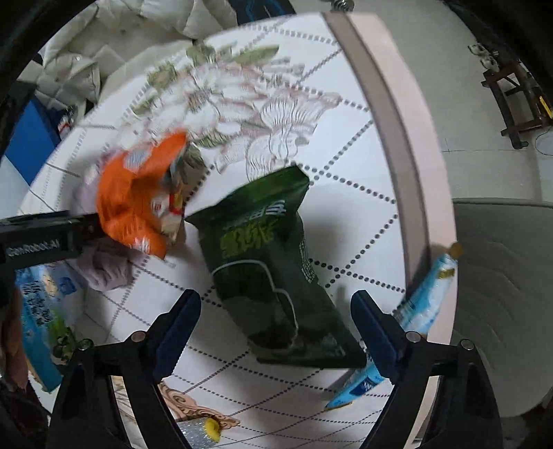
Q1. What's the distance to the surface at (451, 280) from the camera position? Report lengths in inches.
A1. 4.1 inches

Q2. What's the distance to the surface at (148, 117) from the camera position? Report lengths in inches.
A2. 5.2 inches

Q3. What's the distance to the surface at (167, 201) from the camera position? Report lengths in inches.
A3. 4.6 inches

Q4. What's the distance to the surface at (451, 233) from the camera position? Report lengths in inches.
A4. 4.7 inches

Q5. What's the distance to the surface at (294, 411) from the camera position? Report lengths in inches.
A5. 6.2 inches

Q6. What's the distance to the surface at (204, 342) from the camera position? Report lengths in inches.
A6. 6.1 inches

